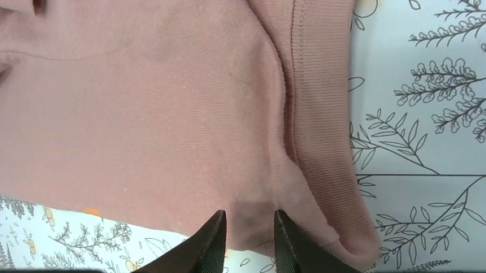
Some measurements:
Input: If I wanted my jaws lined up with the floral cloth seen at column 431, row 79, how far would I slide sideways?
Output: 65 millimeters to the right
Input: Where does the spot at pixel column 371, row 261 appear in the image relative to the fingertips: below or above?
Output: below
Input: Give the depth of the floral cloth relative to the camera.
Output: about 112 millimeters
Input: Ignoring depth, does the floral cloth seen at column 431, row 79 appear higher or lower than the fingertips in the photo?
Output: higher
